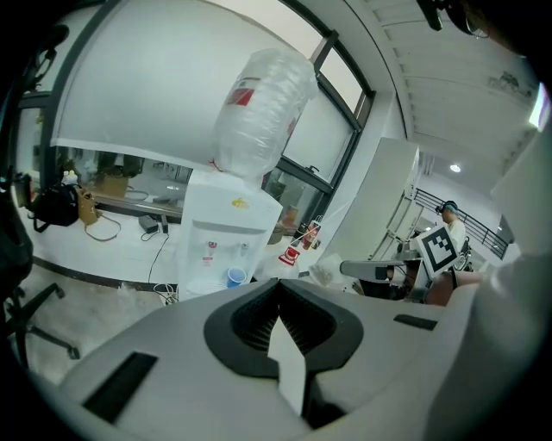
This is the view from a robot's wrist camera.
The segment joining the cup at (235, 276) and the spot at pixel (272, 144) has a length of 50.7 cm.
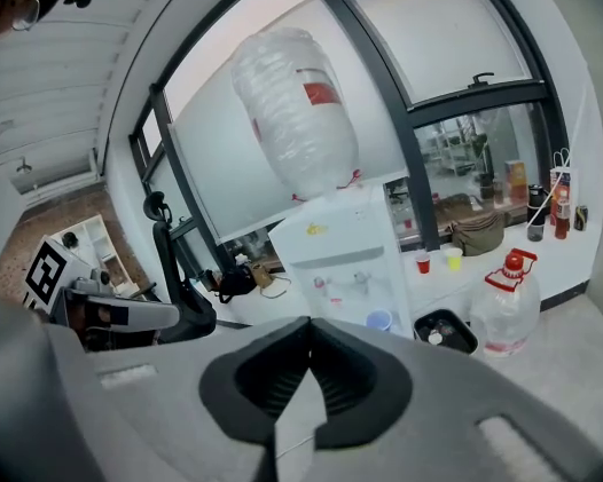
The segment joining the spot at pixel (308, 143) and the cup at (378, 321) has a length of 48.9 cm.
